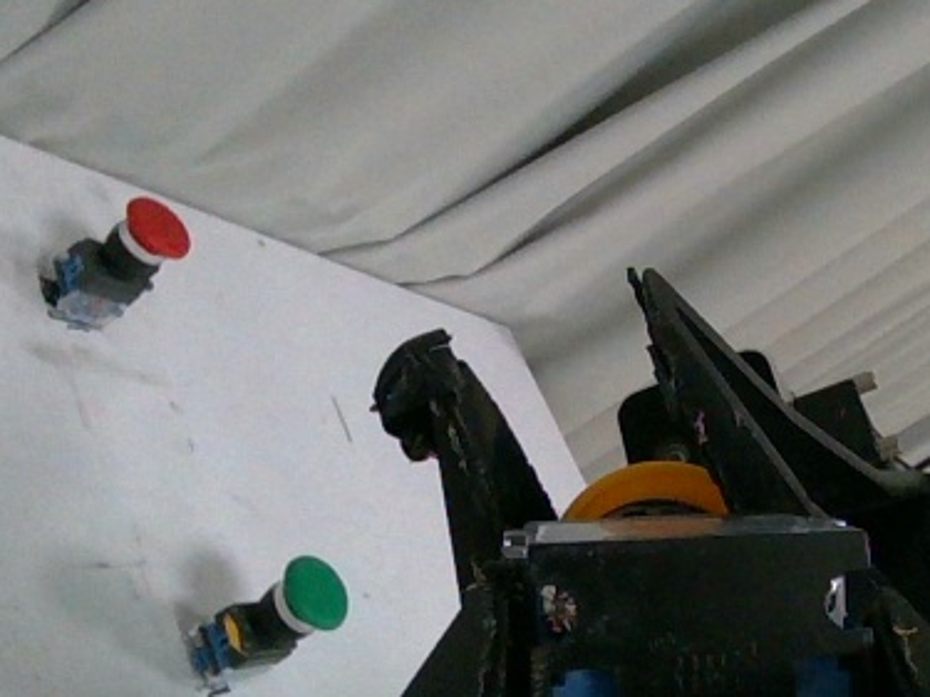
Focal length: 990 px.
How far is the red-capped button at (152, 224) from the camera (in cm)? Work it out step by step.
Real size: about 3.6 cm
Edge pixels: (130, 202), (182, 254)
Size in the image = sqrt((182 - 130)^2 + (254 - 202)^2) = 74 px
Distance = focal length * real size / size in the image = 990 * 3.6 / 74 = 48.2 cm
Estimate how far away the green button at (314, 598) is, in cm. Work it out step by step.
Real size: about 3.3 cm
Edge pixels: (314, 556), (314, 626)
Size in the image = 626 - 556 = 70 px
Distance = focal length * real size / size in the image = 990 * 3.3 / 70 = 46.7 cm
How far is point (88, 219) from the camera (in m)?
0.581
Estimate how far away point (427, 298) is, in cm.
93.5
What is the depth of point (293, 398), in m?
0.660
